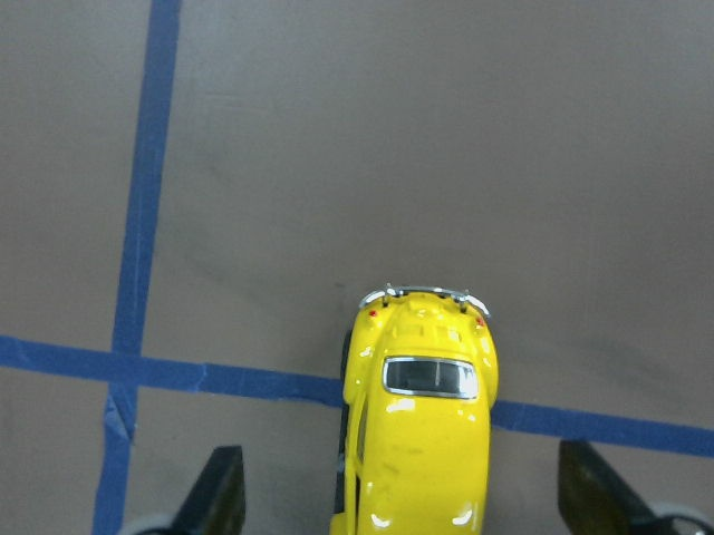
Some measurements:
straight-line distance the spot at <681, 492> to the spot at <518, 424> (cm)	6.2
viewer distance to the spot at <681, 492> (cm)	17.8
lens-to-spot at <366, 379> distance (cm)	14.6
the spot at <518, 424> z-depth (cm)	17.6
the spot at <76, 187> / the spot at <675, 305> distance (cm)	20.5
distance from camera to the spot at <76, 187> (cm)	17.1
